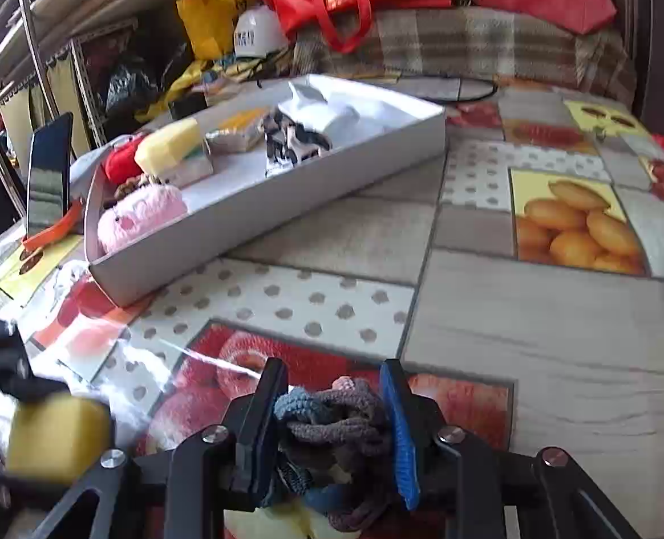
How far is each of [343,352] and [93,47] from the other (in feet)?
4.297

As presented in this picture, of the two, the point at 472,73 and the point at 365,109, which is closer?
the point at 365,109

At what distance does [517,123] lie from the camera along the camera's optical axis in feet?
1.095

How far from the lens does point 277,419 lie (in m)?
0.094

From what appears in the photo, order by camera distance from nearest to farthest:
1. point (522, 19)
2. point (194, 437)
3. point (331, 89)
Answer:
1. point (194, 437)
2. point (331, 89)
3. point (522, 19)

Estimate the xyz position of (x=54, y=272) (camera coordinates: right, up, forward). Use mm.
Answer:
(-264, -1, 258)

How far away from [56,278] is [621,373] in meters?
0.413

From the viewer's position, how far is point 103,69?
87.8 cm

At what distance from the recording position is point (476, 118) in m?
0.352

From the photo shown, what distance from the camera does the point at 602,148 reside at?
0.274 m

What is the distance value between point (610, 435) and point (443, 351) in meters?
0.090

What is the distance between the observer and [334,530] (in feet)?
0.330

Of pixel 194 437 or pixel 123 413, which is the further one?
pixel 123 413

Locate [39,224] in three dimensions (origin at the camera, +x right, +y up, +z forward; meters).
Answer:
(-0.352, 0.057, 0.313)

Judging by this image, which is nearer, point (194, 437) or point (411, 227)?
point (194, 437)

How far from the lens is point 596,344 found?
0.135m

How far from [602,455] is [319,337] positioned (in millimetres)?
144

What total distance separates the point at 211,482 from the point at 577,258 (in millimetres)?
218

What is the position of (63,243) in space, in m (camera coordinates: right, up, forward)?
(-0.287, 0.030, 0.295)

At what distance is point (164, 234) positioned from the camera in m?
0.195

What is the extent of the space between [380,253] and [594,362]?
136 millimetres

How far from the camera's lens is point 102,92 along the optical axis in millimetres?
894

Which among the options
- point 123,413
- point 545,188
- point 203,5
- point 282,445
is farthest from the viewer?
point 203,5
